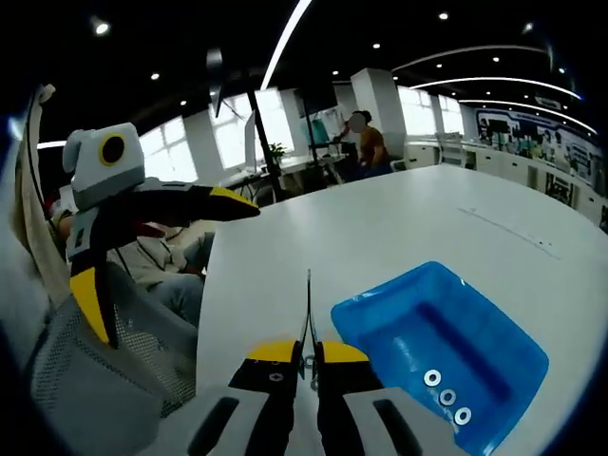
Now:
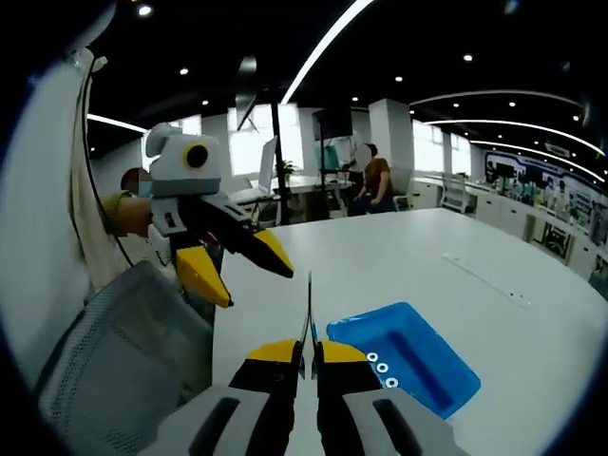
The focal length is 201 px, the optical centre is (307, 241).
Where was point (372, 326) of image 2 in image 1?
[395, 300]
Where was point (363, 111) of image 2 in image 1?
[345, 84]
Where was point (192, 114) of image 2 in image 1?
[173, 116]
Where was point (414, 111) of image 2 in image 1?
[398, 77]
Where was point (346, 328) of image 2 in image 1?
[359, 307]
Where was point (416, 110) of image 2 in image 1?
[400, 76]
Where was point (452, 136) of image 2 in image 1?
[440, 98]
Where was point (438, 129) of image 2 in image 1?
[425, 93]
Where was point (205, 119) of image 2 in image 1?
[187, 118]
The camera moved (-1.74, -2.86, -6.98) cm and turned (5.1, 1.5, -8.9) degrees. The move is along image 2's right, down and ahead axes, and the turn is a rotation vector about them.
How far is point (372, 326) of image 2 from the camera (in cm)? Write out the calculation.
Same point in image 1: (395, 300)
Lens distortion: too large to triangulate
Estimated depth ≈ 24.3 cm
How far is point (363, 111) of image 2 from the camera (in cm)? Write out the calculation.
Same point in image 1: (345, 84)
Lens distortion: too large to triangulate
Estimated depth ≈ 384.3 cm
